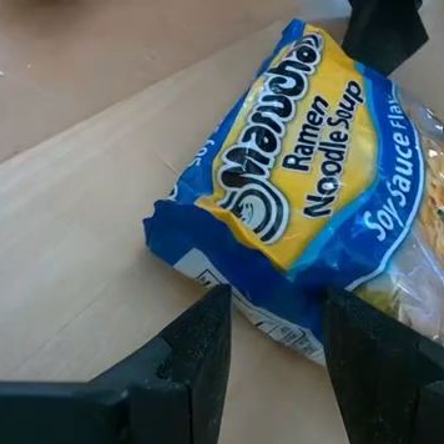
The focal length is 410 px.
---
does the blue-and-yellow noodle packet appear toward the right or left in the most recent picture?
right
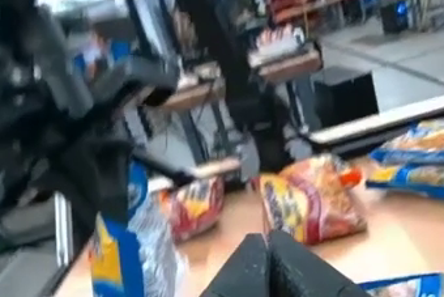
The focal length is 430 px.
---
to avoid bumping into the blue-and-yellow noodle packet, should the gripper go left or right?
right
